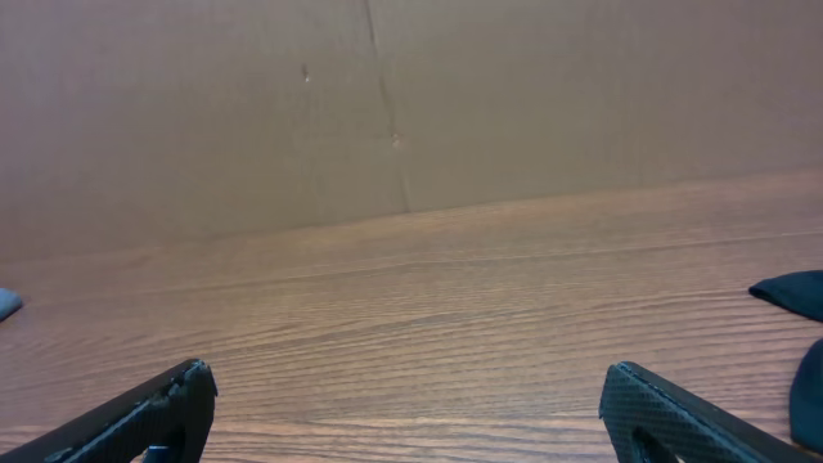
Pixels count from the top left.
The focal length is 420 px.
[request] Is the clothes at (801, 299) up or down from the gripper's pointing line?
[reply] down
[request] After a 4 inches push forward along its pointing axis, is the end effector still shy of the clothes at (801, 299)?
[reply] yes
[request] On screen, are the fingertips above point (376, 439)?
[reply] yes
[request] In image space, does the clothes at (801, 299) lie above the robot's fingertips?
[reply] yes
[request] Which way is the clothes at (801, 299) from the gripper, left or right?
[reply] right
